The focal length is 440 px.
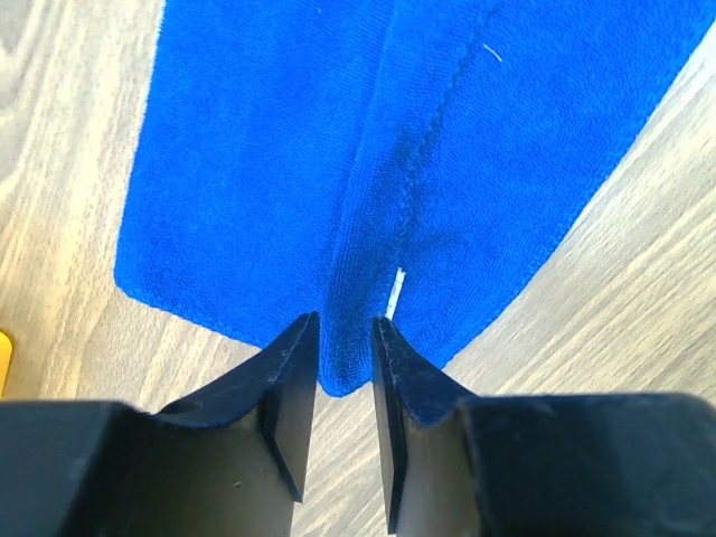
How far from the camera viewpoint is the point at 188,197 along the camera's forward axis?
0.165 meters

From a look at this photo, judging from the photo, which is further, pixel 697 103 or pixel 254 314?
pixel 254 314

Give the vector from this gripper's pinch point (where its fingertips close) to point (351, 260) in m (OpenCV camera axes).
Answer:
(0.002, -0.022, 0.010)

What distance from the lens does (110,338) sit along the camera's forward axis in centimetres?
20.9

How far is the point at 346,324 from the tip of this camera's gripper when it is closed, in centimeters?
1.9

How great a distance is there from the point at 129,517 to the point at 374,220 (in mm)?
124

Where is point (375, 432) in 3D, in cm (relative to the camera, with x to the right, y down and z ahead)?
(0.7, 7.4, 20.6)

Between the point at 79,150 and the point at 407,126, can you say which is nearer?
the point at 407,126

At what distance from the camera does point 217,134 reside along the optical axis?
0.152 metres

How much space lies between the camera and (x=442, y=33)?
0.125 meters

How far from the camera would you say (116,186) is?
0.171 metres

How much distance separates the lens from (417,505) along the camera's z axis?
0.061 meters

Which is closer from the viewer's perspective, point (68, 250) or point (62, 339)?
point (68, 250)

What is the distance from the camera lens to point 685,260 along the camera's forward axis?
0.144m

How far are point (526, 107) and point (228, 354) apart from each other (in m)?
0.156

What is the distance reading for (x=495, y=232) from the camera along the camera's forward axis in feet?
0.491

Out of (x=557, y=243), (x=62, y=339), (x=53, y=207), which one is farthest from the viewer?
(x=62, y=339)

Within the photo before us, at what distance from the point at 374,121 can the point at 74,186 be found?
0.411 feet

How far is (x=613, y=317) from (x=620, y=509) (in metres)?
0.148

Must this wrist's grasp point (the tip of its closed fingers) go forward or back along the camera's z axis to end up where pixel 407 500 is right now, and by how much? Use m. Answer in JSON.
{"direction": "back", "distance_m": 0.082}

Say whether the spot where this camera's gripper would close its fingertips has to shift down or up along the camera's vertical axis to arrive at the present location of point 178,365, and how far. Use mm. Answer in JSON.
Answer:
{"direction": "down", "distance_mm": 27}

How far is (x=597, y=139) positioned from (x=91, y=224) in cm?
19.2

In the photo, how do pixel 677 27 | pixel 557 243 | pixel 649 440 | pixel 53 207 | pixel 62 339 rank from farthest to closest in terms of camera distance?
pixel 62 339 → pixel 53 207 → pixel 557 243 → pixel 677 27 → pixel 649 440

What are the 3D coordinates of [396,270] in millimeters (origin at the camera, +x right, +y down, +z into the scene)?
(13, -2, 162)

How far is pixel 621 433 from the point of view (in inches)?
1.27

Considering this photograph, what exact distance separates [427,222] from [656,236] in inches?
2.94

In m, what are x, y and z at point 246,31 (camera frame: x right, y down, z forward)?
(-0.036, -0.076, 0.136)
